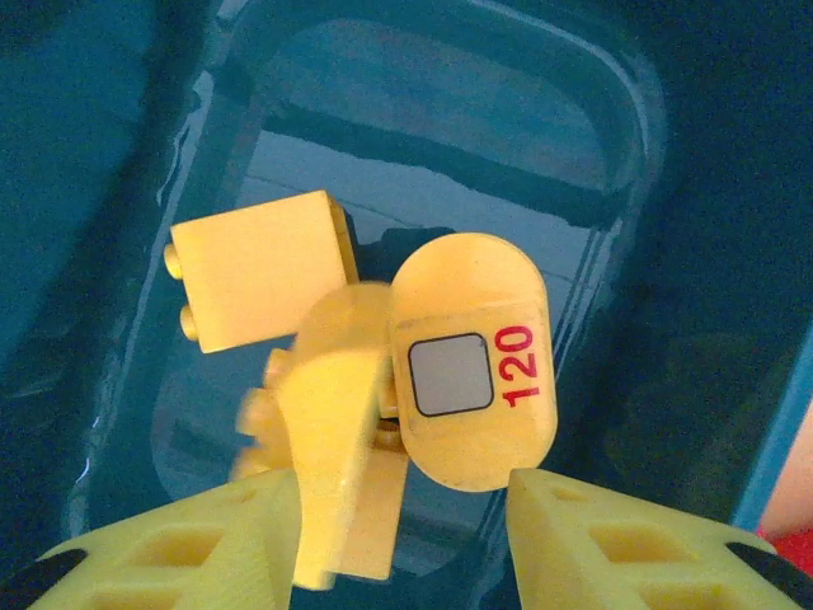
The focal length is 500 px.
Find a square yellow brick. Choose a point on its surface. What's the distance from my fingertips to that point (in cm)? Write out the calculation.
Where the fingertips would meet: pixel (403, 495), depth ≈ 9.3 cm
Square yellow brick: pixel (259, 286), depth ≈ 11.6 cm
Forward = object depth − fingertip depth = 11.6 − 9.3 = 2.3 cm
Right of the fingertips ≈ -3.3 cm
Down from the fingertips ≈ -4.0 cm
Total distance = √(forward² + right² + down²) = √(2.3² + (-3.3)² + (-4.0)²) = 5.7 cm
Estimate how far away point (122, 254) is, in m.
0.141
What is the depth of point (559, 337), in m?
0.147
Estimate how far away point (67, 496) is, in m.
0.150
